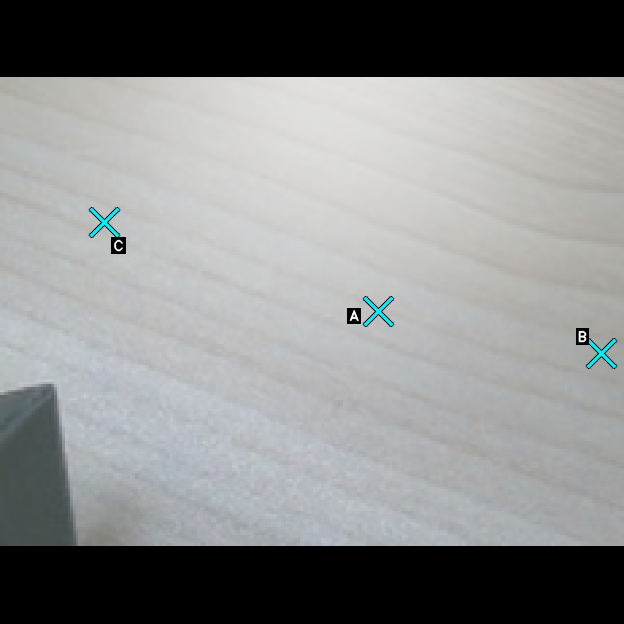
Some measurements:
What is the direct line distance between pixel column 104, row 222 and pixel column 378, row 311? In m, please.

Approx. 0.052 meters

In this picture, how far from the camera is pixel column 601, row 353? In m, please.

Approx. 0.118 meters

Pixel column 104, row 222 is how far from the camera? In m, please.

Approx. 0.140 meters

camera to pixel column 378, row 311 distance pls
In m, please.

Approx. 0.126 meters

